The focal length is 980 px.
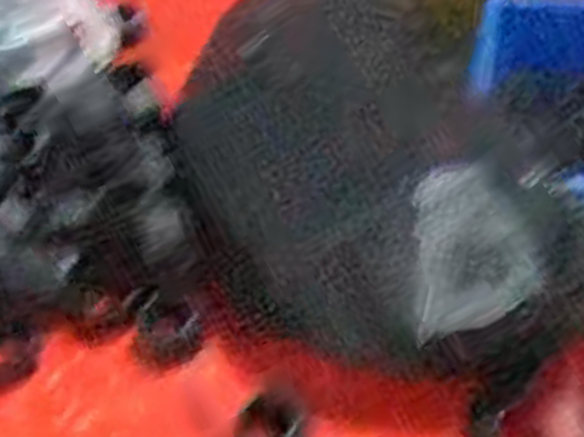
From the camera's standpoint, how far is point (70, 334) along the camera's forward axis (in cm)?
45.9

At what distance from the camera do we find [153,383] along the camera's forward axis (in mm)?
440

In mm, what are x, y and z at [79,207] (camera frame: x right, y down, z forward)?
(-106, -5, 482)

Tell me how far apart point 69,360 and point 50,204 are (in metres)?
0.081

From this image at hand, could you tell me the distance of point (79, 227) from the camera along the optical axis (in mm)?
477

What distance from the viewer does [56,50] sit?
57.3 centimetres

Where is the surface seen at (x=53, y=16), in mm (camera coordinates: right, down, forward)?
(-144, -122, 587)

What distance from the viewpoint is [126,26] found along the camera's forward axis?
0.613 m

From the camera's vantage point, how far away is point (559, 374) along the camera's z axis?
16.09 inches

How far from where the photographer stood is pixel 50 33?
0.577 meters

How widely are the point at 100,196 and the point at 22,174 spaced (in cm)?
4.6

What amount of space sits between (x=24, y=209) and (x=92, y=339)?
7.6 centimetres

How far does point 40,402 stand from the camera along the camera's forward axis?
0.438 metres

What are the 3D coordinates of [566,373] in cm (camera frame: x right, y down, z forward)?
(11.4, 6.4, 40.8)

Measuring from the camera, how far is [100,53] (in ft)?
1.916
